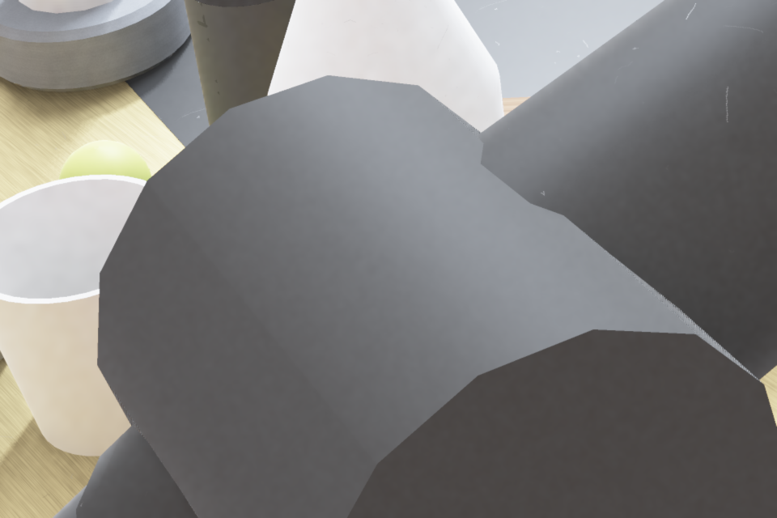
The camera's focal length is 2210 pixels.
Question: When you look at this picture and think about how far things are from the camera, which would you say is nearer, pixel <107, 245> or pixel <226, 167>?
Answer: pixel <226, 167>

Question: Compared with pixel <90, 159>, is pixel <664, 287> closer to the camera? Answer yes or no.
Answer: yes

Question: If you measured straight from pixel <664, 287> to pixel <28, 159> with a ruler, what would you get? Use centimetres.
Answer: 68.5

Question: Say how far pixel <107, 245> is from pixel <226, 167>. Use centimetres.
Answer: 46.0

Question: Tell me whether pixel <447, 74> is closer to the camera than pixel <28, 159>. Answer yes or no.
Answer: yes

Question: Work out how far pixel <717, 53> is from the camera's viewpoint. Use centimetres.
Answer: 45.3

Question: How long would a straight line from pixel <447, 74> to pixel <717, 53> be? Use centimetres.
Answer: 23.9

